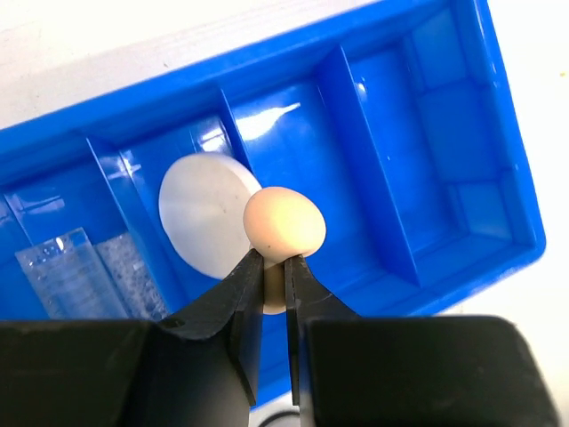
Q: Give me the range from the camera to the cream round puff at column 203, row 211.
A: 22.7 cm
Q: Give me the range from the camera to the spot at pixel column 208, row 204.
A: 22.5 cm
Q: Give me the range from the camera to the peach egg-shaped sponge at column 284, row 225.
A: 12.8 cm
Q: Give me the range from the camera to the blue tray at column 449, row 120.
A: 27.3 cm
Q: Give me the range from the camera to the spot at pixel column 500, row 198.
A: 25.7 cm
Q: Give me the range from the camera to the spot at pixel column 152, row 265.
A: 21.7 cm
